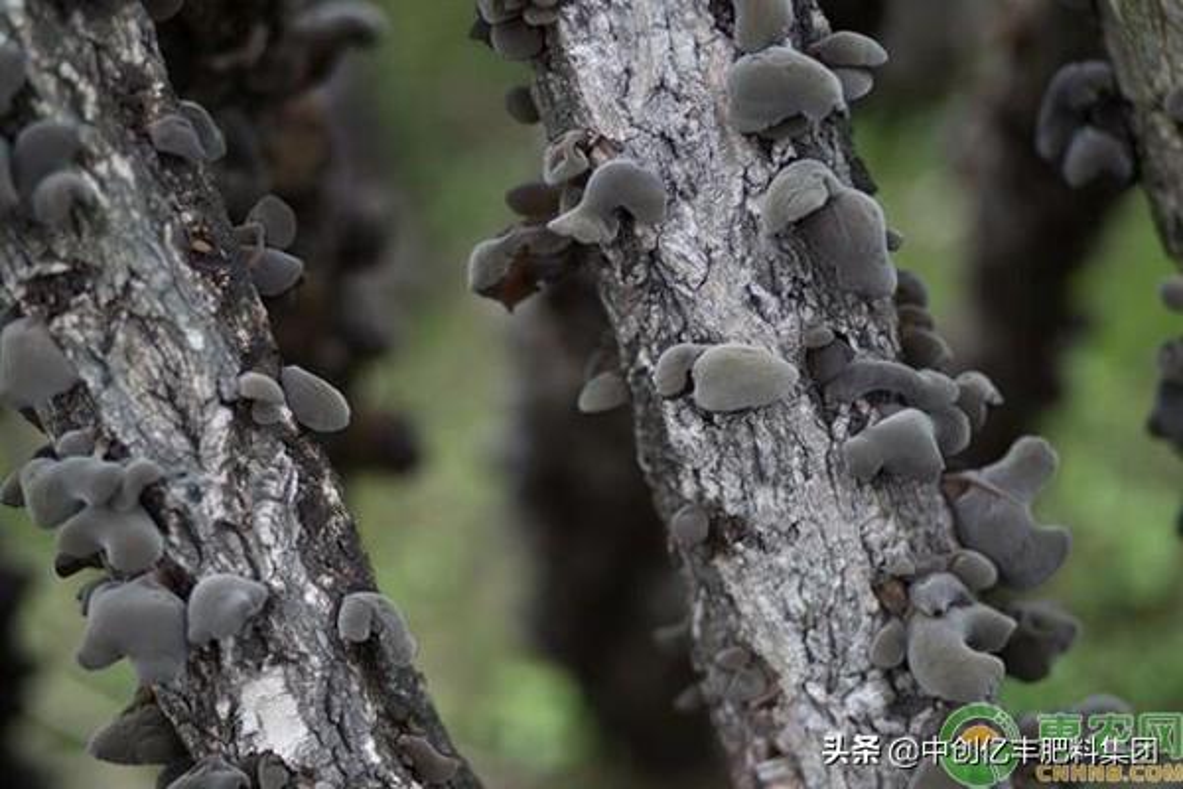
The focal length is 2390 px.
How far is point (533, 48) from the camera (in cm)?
78.6
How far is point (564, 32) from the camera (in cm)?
78.0
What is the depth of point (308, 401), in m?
0.769
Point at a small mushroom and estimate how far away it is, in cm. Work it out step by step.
Position in the image: (1012, 515)
Edge pixels: (1010, 448), (1020, 588)
Apparent span = sqrt((1020 - 1010)^2 + (588 - 448)^2) = 140 px
Physical span: about 4.8 cm
Distance from the camera = focal length * physical span / apparent span = 2390 * 4.8 / 140 = 81.9 cm
